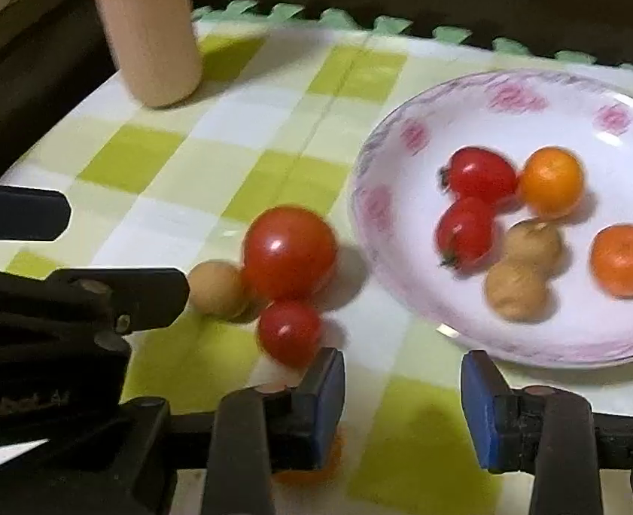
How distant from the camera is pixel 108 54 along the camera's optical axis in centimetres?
44.3

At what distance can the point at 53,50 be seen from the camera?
0.395 meters

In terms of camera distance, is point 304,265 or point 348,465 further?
point 304,265

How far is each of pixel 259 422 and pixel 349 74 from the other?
1.031 feet

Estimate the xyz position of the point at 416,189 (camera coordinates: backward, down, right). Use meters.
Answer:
(-0.276, -0.034, 0.049)

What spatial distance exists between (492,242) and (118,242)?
19.5 centimetres

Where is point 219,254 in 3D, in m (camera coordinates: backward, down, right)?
(-0.283, -0.001, -0.049)

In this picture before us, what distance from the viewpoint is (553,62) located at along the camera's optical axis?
0.341 metres

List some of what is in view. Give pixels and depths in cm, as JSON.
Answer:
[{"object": "floral plate", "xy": [622, 102], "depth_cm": 26.8}]

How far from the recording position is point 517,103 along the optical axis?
292 millimetres

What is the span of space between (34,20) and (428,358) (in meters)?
0.375

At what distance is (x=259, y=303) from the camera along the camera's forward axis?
259 millimetres

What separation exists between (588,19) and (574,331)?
236 mm

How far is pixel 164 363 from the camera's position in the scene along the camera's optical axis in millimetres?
247

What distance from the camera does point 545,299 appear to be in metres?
0.212

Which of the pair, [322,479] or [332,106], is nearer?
[322,479]

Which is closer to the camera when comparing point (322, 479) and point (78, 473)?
point (78, 473)

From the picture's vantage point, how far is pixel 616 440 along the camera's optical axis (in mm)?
83
